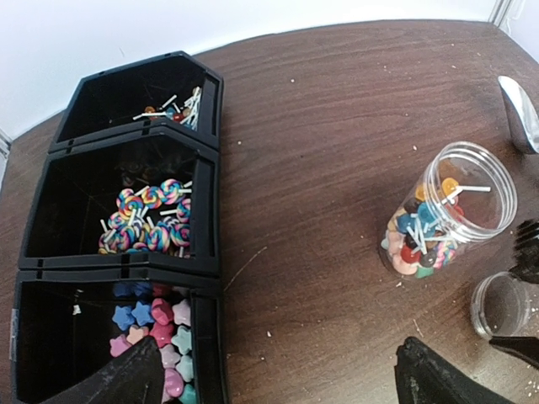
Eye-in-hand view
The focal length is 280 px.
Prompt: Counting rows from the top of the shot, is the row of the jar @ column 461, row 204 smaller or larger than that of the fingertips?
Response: smaller

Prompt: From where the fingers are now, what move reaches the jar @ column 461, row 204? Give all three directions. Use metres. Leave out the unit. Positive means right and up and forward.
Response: 0.127, 0.021, 0.095

